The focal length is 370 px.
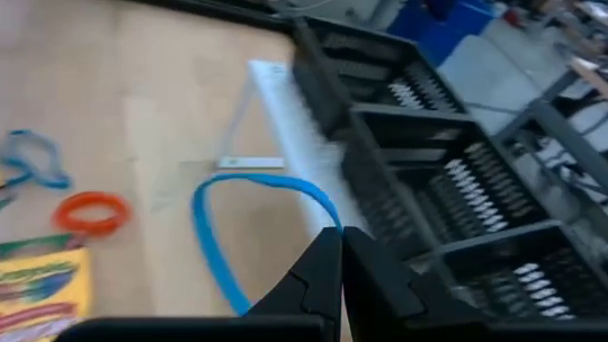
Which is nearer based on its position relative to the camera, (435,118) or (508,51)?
(435,118)

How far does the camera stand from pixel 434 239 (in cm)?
20.1

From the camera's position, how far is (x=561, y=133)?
89.26 inches

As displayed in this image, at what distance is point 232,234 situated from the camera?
368mm

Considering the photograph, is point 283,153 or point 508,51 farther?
point 508,51

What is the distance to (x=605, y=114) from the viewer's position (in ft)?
8.799

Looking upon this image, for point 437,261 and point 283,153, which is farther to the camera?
point 283,153

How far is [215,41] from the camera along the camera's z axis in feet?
1.872

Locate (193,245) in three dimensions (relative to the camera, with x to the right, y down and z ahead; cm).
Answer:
(-10.5, 7.1, 34.1)

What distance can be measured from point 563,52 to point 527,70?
769 millimetres

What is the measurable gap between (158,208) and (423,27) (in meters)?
3.144

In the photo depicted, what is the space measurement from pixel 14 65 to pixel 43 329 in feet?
0.942

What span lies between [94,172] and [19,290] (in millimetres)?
124

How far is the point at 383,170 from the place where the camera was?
0.748 ft

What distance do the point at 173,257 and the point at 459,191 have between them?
0.881 ft

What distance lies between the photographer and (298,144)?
28.6cm

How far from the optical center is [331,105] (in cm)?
27.8

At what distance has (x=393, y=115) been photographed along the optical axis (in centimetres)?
26.9

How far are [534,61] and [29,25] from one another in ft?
19.665

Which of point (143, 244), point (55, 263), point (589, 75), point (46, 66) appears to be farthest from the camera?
point (589, 75)

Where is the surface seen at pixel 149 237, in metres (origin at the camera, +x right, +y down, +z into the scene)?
(-0.141, 0.061, 0.328)

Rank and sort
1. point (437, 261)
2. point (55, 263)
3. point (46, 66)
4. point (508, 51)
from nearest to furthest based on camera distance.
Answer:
point (437, 261) < point (55, 263) < point (46, 66) < point (508, 51)

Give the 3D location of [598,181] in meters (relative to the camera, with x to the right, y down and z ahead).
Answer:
(1.762, 0.064, 2.147)
